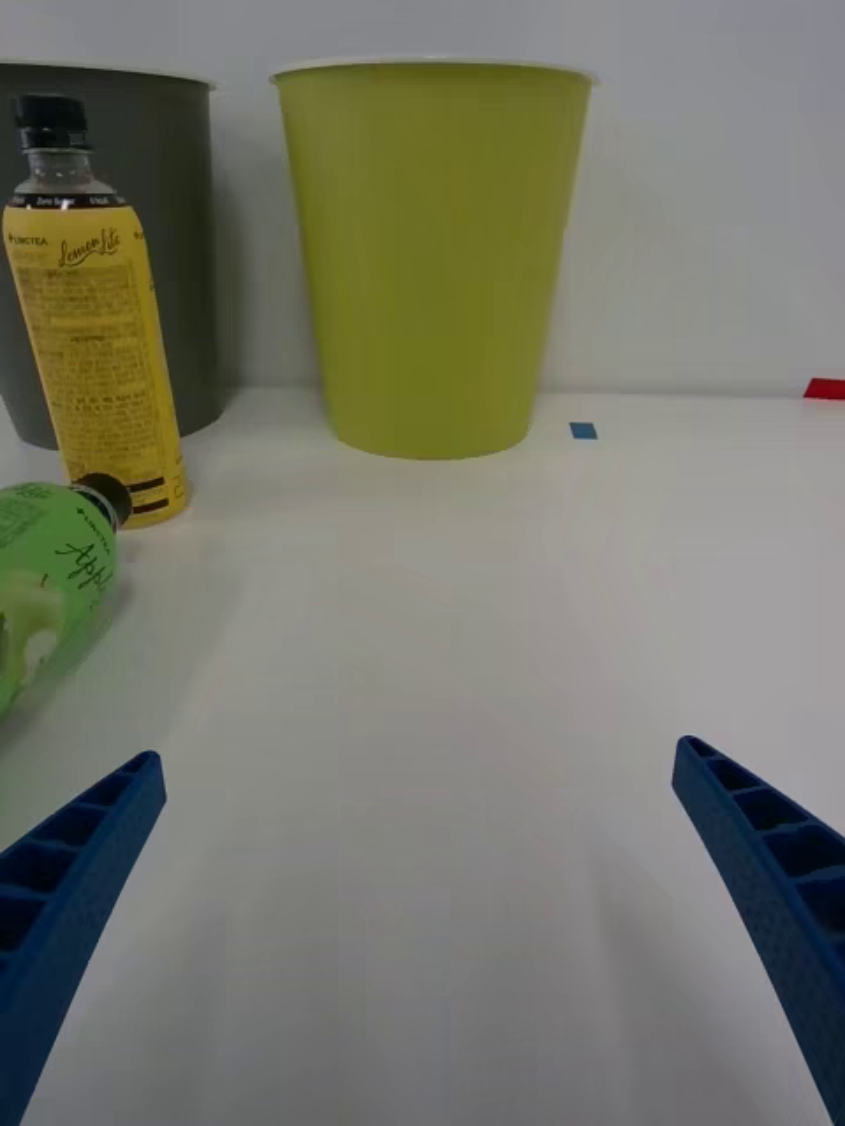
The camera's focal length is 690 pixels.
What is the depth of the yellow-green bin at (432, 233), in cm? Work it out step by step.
Actual size ≈ 22.7 cm
Edge pixels: (433, 60), (433, 458)
Apparent size = 458 - 60 = 398 px
Depth = focal length · actual size / apparent size = 690 · 22.7 / 398 = 39.4 cm
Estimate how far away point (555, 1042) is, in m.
0.166
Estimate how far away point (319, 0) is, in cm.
48.5
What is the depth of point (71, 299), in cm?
32.6
